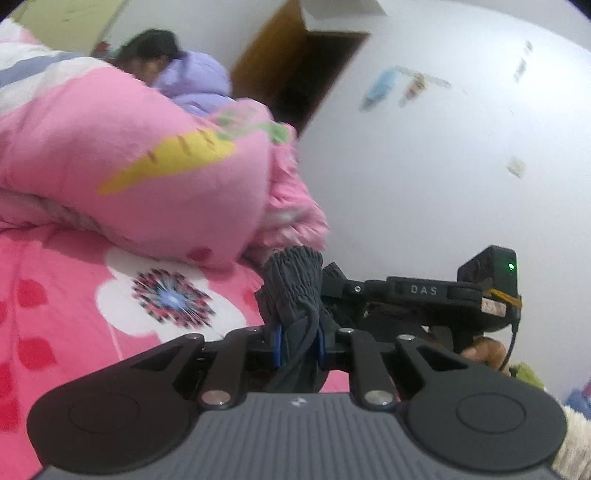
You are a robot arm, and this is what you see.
[request] I need to know: is the point at [117, 213] over 0.19m from the camera? Reply YES or NO.
[reply] YES.
[request] I need to know: is the point at [344, 397] over 0.15m from the camera? Reply YES or NO.
[reply] NO.
[request] I need to know: is the point at [329, 188] over 1m from the camera? Reply YES or NO.
[reply] YES.
